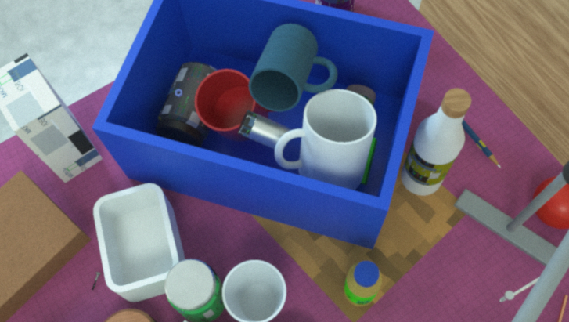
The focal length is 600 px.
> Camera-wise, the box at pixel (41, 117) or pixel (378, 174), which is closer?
The box at pixel (41, 117).
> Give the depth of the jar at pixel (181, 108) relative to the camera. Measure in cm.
Around 85.9 centimetres.
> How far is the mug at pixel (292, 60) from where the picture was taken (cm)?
Around 74.2 centimetres.
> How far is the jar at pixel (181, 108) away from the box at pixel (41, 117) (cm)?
Around 19.2 centimetres.
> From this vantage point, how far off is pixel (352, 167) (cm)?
Around 75.2 centimetres.
